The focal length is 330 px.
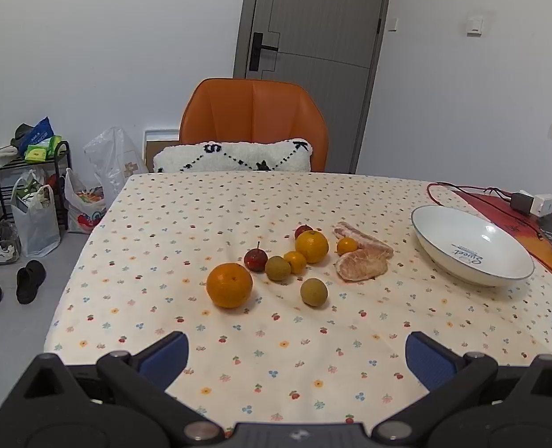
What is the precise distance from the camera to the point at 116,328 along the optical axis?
262 millimetres

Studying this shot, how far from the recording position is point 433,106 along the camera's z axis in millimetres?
1436

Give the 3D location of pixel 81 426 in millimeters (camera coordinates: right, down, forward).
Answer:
(-42, 41, 50)

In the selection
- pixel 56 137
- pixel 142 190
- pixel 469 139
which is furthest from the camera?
pixel 56 137

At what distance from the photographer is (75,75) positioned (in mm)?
1550

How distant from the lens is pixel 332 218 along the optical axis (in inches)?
19.97

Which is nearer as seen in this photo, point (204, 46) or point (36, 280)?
point (36, 280)

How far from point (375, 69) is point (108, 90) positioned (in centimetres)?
167.1

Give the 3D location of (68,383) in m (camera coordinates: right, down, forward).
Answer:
(-0.055, 0.039, 0.066)

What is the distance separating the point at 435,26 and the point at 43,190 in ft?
7.186

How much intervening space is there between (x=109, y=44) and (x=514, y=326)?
211.4 centimetres

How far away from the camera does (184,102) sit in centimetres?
182.1

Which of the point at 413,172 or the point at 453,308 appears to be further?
the point at 413,172

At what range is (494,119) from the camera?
1.069 meters

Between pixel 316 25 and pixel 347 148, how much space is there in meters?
0.872

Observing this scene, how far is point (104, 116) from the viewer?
1724 millimetres

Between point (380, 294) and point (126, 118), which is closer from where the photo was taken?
point (380, 294)

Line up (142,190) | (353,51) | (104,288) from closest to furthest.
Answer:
(104,288), (142,190), (353,51)

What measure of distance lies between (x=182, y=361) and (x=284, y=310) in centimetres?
19.2

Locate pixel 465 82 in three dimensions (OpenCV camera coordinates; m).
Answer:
(0.828, -0.660, 1.201)

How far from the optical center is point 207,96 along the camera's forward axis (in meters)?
0.970

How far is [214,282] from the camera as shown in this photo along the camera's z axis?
29.3 centimetres

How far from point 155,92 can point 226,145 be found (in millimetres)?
1141
